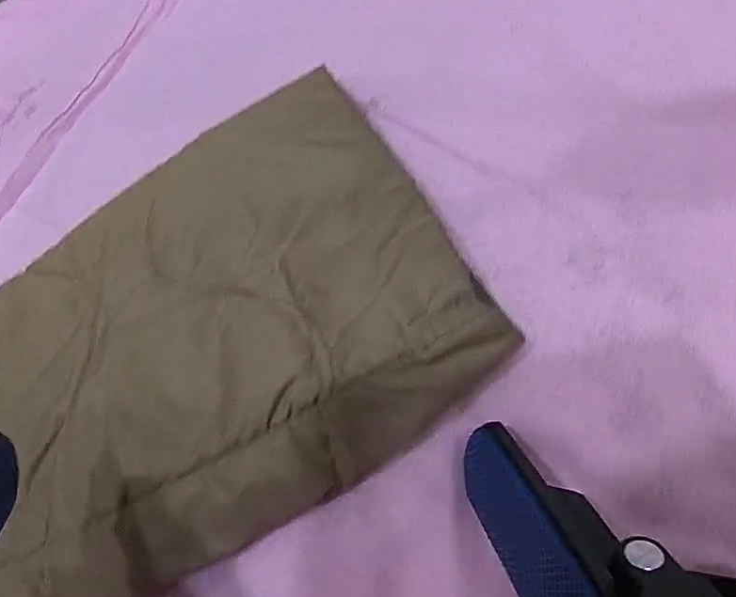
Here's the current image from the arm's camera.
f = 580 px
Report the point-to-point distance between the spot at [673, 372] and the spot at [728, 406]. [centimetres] The estimated distance from the spot at [728, 406] to the spot at [673, 372] is 1.5 cm.
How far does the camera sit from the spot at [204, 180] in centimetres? In camera coordinates, the spot at [204, 180] has a depth of 18.7 cm.
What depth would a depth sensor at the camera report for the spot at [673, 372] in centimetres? The spot at [673, 372] sits 11.4 cm from the camera.
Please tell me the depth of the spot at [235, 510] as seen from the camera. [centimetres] The spot at [235, 510] is at a depth of 13.3 cm.
